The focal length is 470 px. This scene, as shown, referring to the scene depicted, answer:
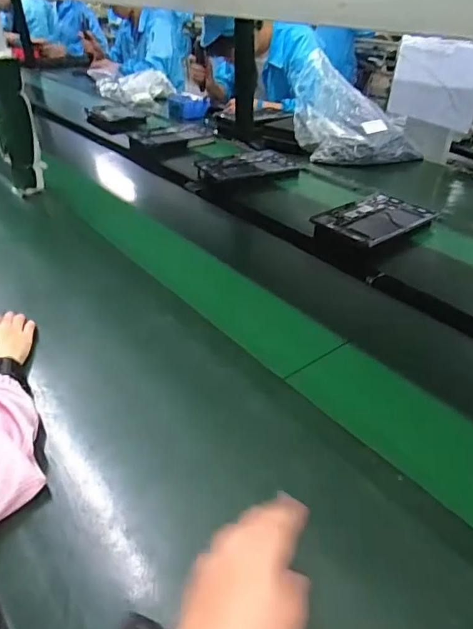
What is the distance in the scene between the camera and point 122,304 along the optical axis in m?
0.820

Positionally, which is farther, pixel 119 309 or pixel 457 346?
pixel 119 309

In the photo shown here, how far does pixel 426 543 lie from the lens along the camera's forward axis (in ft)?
1.501

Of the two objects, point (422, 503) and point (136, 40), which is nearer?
point (422, 503)

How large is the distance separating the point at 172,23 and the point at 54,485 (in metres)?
2.527

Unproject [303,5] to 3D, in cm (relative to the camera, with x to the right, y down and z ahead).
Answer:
(6.3, -28.9, 44.8)

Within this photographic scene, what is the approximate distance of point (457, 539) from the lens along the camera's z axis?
45.3 centimetres

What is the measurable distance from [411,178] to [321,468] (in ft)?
4.121

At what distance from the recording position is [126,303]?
82.0 cm

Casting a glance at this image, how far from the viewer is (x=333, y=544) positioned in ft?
1.513

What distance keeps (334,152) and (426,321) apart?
0.783 metres

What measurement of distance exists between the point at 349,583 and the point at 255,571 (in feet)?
0.505

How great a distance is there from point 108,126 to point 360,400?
1.426m

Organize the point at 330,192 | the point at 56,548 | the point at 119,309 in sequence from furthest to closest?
the point at 330,192 → the point at 119,309 → the point at 56,548

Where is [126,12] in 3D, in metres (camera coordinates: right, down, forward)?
(-0.554, -1.521, 2.430)

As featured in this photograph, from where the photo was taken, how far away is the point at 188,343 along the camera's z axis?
0.722 metres

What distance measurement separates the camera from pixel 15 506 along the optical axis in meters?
0.490

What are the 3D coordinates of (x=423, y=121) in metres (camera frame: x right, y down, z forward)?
(0.574, -0.591, 1.448)

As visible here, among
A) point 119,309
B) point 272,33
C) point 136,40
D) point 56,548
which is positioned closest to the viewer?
point 56,548

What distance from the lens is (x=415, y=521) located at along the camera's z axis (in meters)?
0.473

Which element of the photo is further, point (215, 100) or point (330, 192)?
point (215, 100)

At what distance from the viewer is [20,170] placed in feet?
3.758

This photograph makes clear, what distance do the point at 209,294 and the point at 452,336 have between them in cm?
40.0
